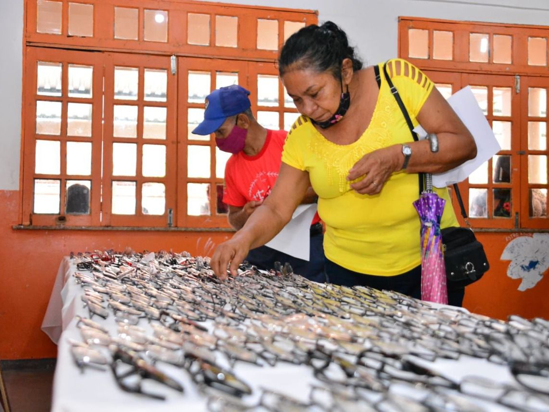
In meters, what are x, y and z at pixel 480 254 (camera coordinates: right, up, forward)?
(0.70, -0.16, 1.89)

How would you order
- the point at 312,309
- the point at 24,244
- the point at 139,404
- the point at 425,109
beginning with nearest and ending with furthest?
the point at 139,404 < the point at 312,309 < the point at 425,109 < the point at 24,244

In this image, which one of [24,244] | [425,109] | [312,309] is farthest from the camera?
[24,244]

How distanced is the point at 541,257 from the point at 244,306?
450 centimetres

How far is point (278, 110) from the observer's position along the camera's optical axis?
195 inches

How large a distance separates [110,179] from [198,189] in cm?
73

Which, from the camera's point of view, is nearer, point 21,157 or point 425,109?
point 425,109

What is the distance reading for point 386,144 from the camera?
6.22ft

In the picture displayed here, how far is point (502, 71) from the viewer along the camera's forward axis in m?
5.20

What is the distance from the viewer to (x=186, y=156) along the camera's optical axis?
476cm

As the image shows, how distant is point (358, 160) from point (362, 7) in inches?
142

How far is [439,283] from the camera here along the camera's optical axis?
1.78 meters

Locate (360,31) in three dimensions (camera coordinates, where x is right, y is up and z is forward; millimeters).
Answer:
(785, 1597, 5077)

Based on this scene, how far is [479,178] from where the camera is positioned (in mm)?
5189

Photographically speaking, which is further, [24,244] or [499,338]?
[24,244]

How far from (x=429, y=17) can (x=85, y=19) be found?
10.0ft

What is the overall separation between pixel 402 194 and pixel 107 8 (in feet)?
12.0

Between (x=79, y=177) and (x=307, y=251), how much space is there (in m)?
2.75

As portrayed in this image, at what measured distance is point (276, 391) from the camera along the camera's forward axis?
2.57ft

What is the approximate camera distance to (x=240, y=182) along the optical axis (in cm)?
301

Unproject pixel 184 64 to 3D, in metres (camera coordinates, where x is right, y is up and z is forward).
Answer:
(-0.77, 1.21, 4.78)

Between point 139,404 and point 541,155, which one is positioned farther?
point 541,155

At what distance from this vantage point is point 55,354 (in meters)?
4.58
